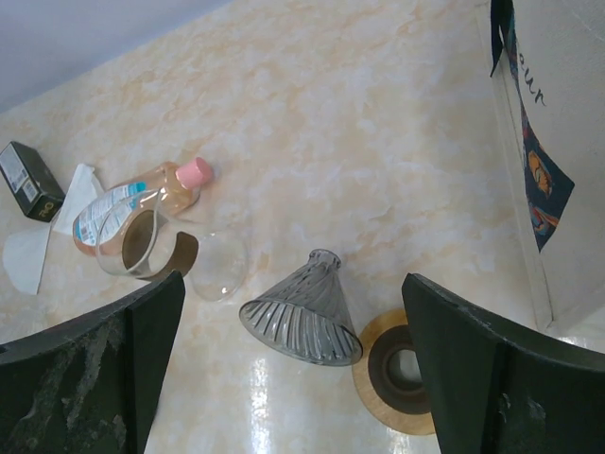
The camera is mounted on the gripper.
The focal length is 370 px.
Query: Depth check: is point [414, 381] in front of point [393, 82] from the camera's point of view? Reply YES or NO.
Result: YES
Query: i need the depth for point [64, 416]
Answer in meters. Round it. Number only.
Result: 0.07
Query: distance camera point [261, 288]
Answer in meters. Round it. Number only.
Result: 0.40
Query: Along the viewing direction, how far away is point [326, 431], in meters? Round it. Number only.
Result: 0.33
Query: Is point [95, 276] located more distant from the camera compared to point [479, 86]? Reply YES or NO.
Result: YES
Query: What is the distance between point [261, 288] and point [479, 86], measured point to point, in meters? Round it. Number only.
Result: 0.30
